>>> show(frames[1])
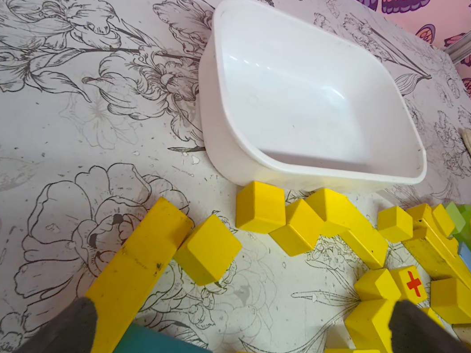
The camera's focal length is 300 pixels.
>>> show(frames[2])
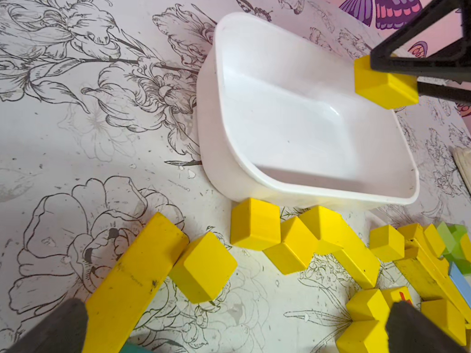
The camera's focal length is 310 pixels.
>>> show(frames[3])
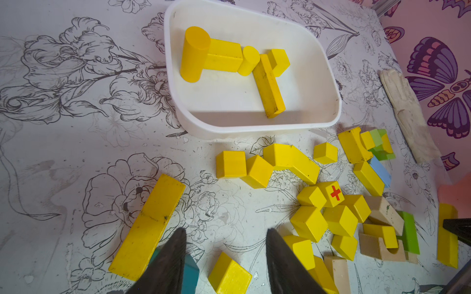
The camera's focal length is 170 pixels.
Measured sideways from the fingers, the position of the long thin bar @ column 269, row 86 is six centimetres right.
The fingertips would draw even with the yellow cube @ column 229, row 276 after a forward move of three centimetres.
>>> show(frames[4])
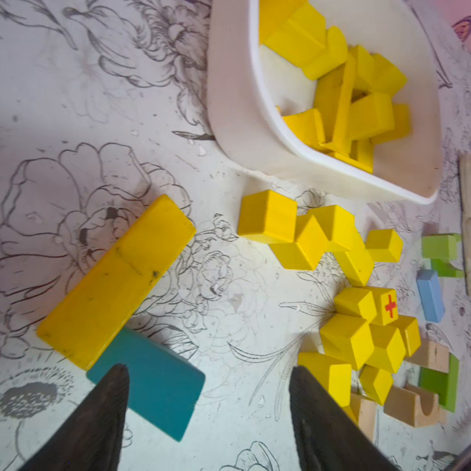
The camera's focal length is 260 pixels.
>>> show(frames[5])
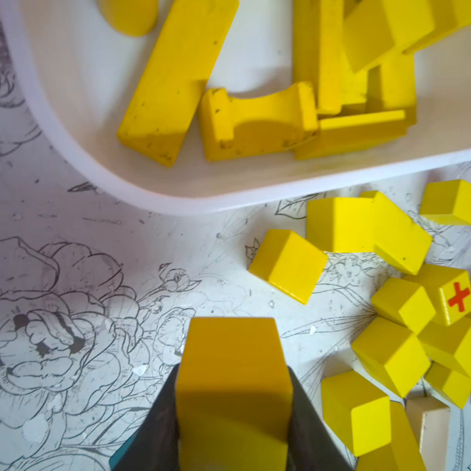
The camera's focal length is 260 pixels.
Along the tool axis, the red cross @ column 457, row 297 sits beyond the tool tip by eight centimetres.
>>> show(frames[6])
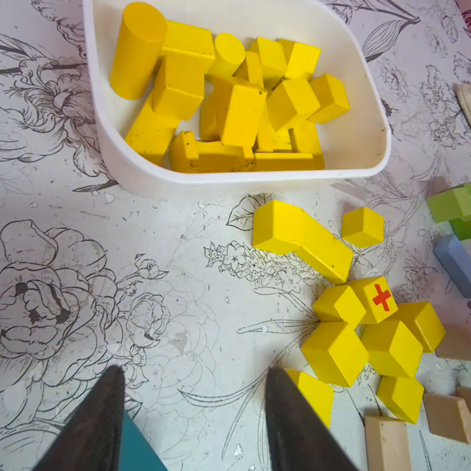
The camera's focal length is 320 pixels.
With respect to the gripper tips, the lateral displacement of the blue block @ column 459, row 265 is twenty-eight centimetres right.
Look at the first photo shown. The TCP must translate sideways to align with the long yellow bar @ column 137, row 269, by seven centimetres left.
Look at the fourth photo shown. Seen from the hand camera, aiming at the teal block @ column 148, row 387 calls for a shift down.
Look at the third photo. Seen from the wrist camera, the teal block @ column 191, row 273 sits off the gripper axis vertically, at eight centimetres down.
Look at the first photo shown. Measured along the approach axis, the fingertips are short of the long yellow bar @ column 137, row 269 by seven centimetres.
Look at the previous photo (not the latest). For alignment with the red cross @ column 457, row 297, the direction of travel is right.
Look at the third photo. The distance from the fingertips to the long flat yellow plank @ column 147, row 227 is eleven centimetres.
